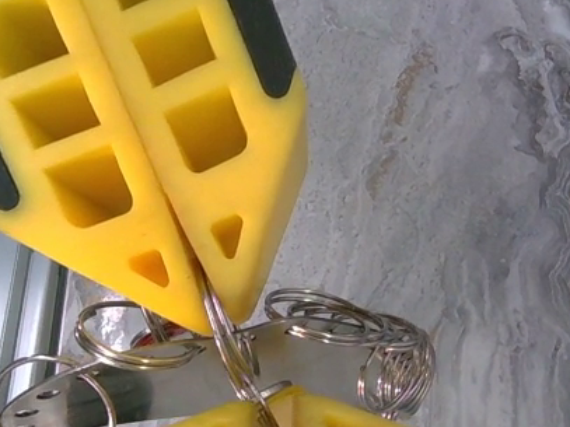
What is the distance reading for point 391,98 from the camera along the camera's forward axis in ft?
1.11

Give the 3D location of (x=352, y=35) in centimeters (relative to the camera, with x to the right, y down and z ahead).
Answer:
(4.5, -11.9, 36.6)

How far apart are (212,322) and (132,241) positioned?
0.058 ft

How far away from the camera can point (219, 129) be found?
8.6 centimetres

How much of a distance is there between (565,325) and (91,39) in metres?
0.26

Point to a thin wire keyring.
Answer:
[238,364]

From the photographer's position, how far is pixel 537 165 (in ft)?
1.01

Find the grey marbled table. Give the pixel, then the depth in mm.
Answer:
(493, 161), 311 mm

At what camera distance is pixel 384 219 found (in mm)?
295

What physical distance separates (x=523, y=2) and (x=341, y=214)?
0.21 m

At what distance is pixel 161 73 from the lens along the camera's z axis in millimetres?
84

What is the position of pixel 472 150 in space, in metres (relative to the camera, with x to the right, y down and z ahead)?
(0.107, -0.036, 0.315)

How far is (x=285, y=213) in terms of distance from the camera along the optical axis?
0.299ft

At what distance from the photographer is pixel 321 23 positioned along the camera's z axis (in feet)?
1.23

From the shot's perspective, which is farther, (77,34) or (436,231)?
(436,231)

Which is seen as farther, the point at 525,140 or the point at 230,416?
the point at 525,140

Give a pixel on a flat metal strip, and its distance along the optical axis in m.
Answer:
[157, 394], 0.128 m

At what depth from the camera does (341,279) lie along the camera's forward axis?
279 millimetres
